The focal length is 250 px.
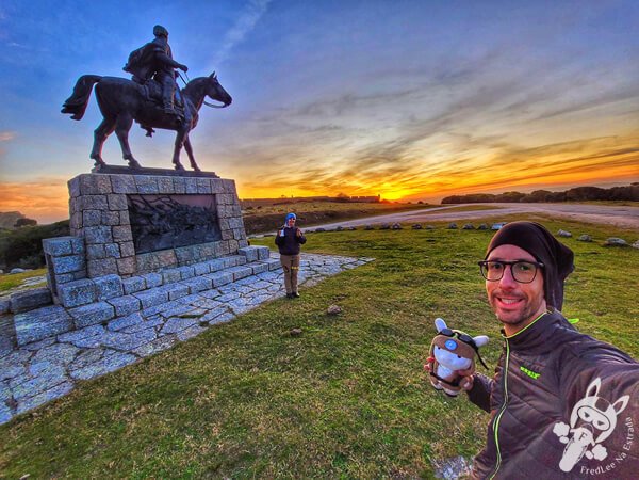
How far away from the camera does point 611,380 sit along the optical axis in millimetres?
851

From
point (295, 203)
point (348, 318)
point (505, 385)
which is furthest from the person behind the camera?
point (295, 203)

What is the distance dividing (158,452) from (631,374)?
114 inches

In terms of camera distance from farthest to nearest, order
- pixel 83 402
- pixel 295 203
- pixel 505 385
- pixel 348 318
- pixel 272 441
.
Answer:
1. pixel 295 203
2. pixel 348 318
3. pixel 83 402
4. pixel 272 441
5. pixel 505 385

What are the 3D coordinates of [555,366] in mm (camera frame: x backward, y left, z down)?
(-1040, -976, 522)

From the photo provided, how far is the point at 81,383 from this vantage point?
9.66 ft

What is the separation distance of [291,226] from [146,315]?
3185mm

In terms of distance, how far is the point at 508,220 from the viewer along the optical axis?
47.8ft

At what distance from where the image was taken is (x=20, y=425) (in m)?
2.38

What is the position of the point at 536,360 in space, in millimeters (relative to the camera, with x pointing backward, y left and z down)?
(-1104, -952, 526)

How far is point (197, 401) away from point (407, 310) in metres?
3.33

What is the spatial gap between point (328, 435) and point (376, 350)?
1370mm

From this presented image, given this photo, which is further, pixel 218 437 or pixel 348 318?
pixel 348 318

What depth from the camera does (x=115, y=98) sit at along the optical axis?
19.1ft

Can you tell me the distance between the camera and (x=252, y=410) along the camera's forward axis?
7.81 feet

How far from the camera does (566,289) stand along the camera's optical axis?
5.29 m

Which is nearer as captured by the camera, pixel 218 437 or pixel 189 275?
pixel 218 437

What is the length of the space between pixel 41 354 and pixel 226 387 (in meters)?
3.04

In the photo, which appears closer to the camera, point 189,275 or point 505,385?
point 505,385

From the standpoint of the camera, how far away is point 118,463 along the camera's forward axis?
1.95 m

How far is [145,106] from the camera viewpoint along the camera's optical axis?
6191 mm

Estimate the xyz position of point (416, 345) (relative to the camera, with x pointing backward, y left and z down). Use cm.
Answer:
(-336, -130, 140)

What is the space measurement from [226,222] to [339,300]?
435 centimetres
